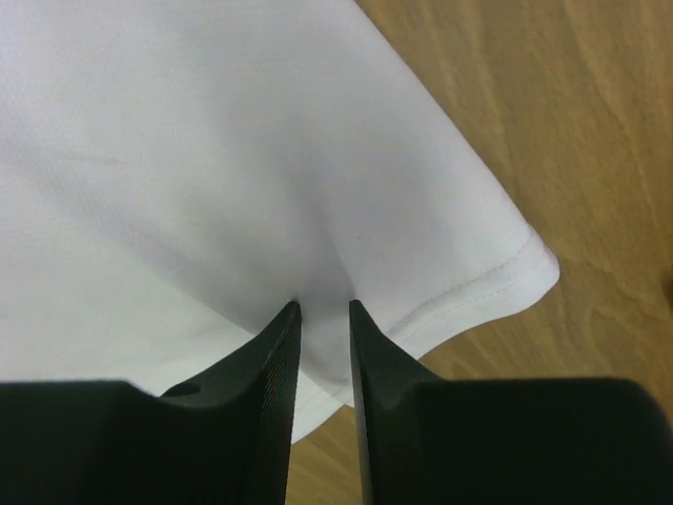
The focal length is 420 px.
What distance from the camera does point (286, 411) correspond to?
0.117 meters

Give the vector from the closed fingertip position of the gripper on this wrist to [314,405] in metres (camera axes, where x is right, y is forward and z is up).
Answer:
(-0.005, 0.032, -0.046)

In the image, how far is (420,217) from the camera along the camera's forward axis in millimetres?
141

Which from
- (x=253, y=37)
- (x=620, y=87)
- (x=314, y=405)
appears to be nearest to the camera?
(x=253, y=37)

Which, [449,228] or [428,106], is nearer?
[428,106]

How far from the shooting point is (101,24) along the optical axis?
98 mm

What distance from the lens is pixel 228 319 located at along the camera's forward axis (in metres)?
0.151

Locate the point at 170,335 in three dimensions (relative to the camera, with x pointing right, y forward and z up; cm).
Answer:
(-6.1, 15.0, -2.9)

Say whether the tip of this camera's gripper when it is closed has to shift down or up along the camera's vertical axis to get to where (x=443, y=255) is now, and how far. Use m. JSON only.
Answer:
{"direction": "up", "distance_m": 0.019}

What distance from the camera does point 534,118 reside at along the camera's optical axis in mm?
129

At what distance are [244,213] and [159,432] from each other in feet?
0.301

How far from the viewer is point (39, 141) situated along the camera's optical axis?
10.8cm

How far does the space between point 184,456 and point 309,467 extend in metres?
0.178

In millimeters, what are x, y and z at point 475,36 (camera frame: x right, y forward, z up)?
(38, 113, 60)

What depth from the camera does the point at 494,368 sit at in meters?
0.191

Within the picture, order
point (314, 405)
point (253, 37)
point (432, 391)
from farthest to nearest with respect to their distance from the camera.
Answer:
point (314, 405) → point (253, 37) → point (432, 391)

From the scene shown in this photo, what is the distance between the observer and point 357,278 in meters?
0.151

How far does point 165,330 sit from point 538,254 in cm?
13.9

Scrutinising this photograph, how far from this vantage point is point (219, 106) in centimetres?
11.2

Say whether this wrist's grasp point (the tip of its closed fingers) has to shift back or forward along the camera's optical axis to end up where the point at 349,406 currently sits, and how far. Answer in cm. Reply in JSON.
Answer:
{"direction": "forward", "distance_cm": 3.9}

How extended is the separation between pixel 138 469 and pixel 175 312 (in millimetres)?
111

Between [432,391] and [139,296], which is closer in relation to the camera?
[432,391]

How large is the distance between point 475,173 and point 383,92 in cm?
4.1

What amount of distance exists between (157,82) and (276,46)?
0.105 feet

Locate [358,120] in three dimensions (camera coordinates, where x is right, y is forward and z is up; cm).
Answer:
(0.6, 12.0, 3.9)

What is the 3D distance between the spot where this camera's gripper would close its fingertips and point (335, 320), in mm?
12
